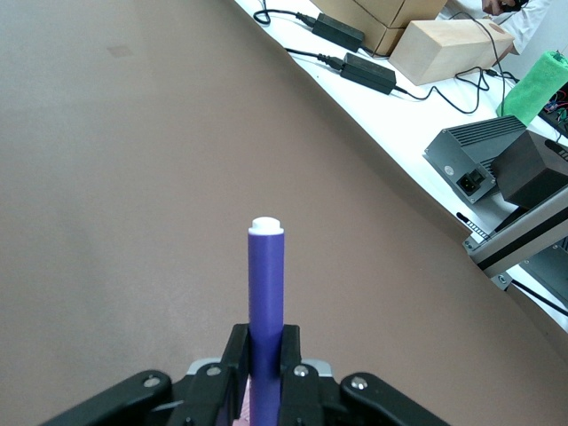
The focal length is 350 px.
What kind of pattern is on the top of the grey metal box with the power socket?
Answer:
Parallel ridges or slots
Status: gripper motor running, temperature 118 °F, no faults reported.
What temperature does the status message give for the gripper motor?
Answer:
The gripper motor temperature is given as 118 °F.
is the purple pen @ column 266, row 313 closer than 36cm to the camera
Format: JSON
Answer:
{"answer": true}
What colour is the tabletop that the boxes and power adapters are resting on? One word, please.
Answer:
White
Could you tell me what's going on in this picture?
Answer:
A black gripper holds an upright purple marker-like object with a white tip above a plain brownish floor, with a white table of boxes, power adapters and cables at the upper right.
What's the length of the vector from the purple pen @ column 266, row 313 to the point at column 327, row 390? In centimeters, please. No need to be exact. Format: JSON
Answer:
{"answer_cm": 4}
